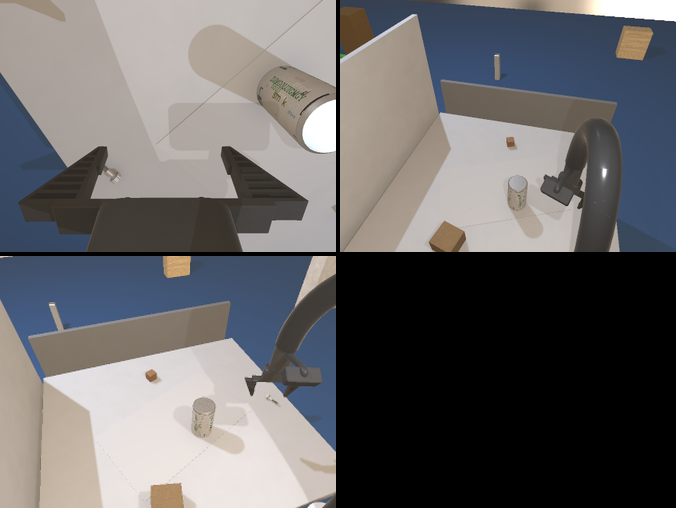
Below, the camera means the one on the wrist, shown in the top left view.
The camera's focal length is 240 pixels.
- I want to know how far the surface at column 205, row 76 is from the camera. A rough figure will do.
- 34 cm
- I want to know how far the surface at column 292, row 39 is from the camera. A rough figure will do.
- 32 cm
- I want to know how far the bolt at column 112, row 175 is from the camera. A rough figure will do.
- 39 cm
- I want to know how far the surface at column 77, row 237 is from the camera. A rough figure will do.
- 140 cm
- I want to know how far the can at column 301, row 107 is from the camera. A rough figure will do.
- 24 cm
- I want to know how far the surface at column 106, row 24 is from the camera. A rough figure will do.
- 31 cm
